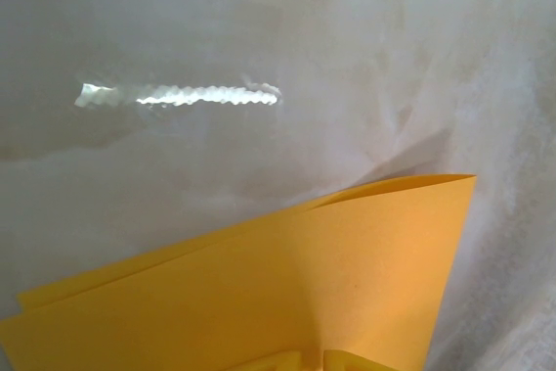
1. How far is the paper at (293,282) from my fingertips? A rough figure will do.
0.03 meters
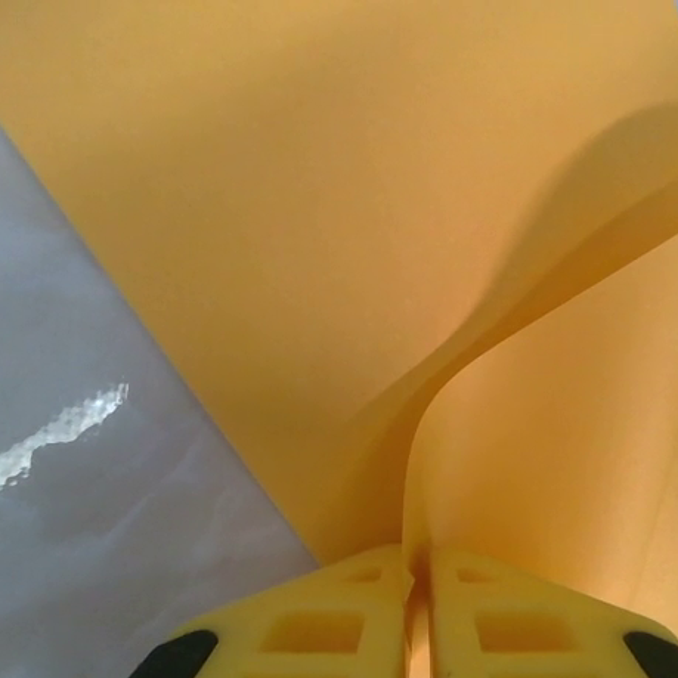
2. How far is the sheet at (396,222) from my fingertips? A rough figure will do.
0.06 meters
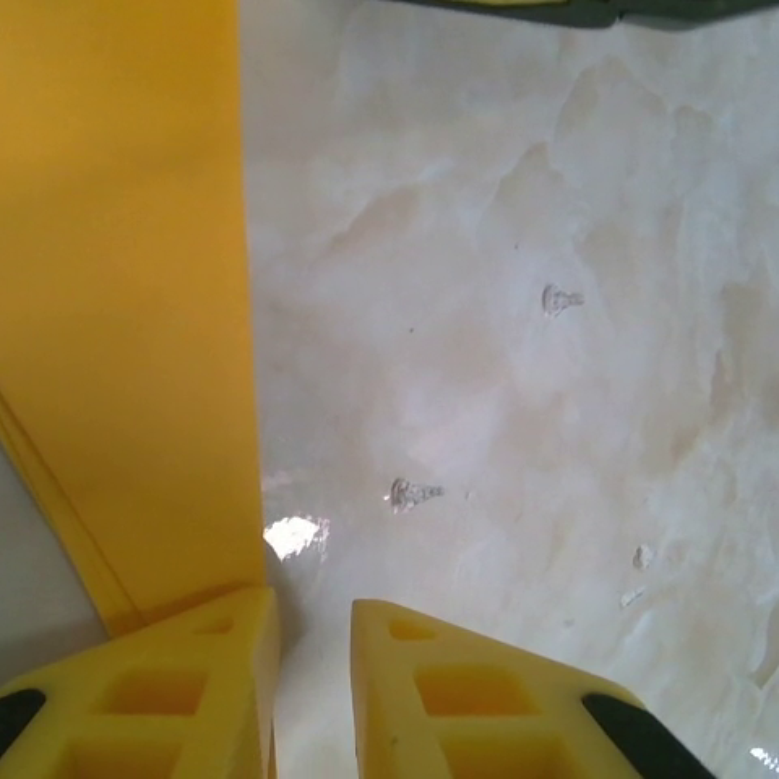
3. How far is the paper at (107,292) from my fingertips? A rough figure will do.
0.06 meters
